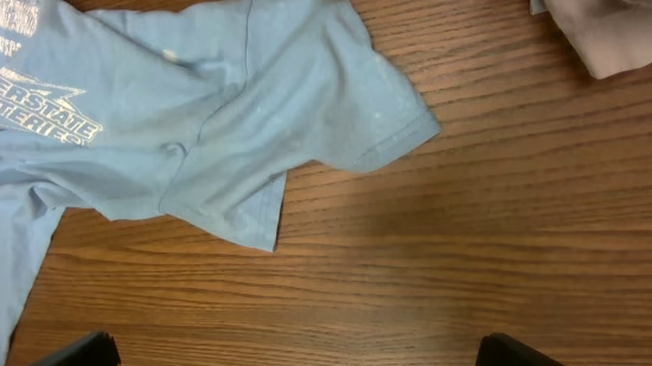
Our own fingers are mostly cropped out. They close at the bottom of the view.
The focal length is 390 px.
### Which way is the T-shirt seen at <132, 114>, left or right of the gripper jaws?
left

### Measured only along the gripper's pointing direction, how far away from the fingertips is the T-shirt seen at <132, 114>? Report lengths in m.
0.242

